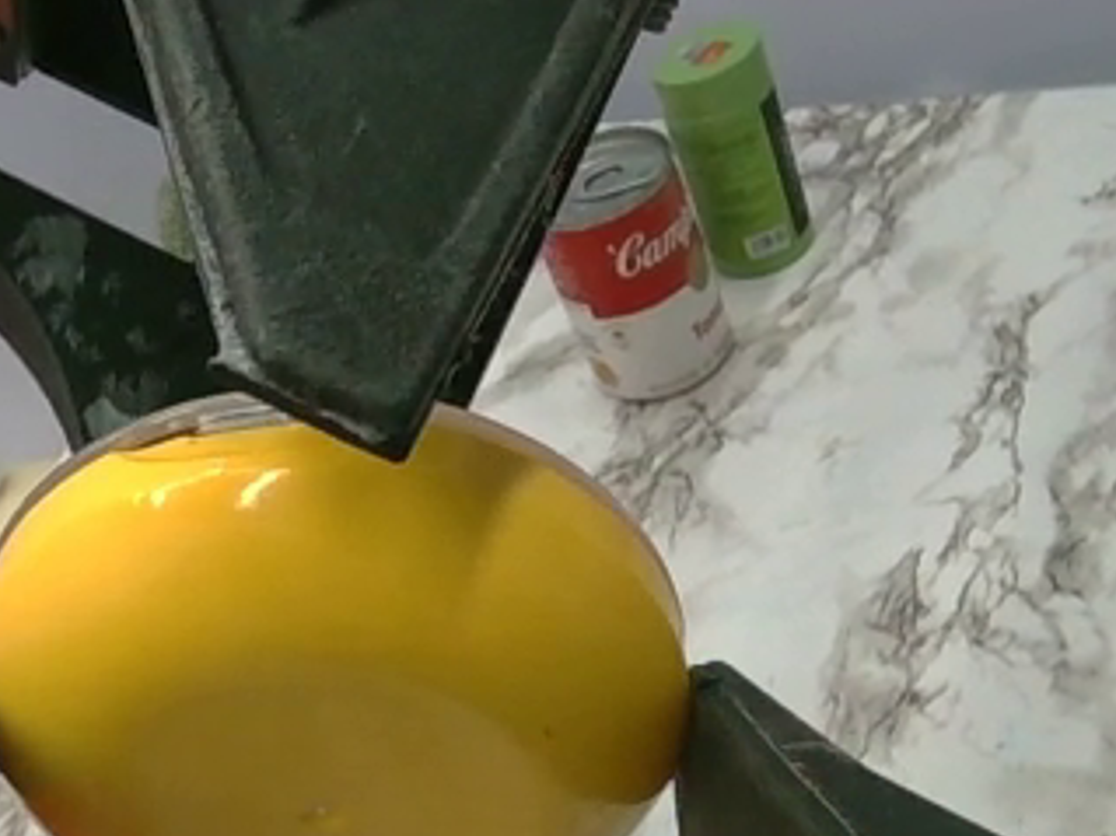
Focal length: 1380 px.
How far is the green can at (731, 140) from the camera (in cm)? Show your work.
True size ≈ 11.3 cm
Opposite edges: (699, 33), (771, 271)
Apparent size = sqrt((771 - 699)^2 + (271 - 33)^2) = 249 px
Depth = focal length * true size / apparent size = 1380 * 11.3 / 249 = 62.6 cm
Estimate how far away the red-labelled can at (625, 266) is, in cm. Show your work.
True size ≈ 6.1 cm
Opposite edges: (562, 289), (701, 240)
Apparent size = sqrt((701 - 562)^2 + (289 - 240)^2) = 147 px
Depth = focal length * true size / apparent size = 1380 * 6.1 / 147 = 57.3 cm
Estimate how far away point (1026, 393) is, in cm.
52.5
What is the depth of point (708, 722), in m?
0.131
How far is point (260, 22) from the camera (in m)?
0.106
